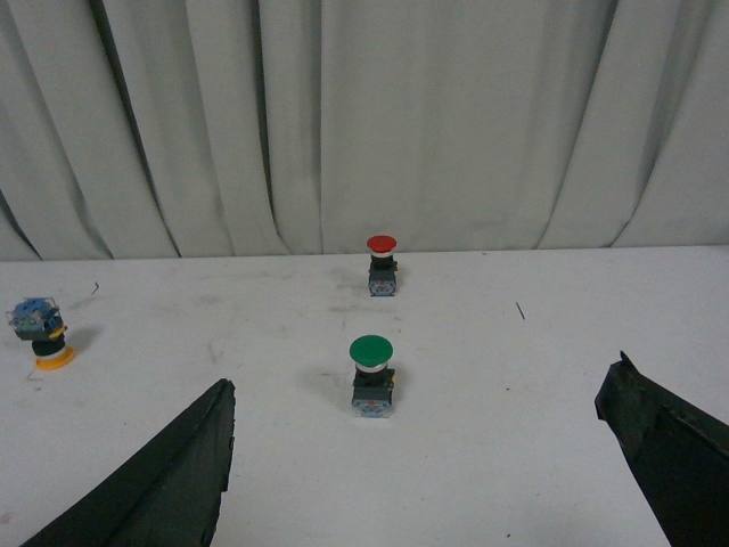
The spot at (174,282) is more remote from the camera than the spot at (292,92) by 4 inches.
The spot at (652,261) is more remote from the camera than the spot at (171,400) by 8 inches.
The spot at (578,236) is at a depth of 27 inches.
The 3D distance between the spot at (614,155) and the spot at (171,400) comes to 25 inches.
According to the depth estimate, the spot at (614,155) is 24 inches from the camera.
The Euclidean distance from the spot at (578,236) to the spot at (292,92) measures 18 inches.
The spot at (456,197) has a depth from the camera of 25 inches.
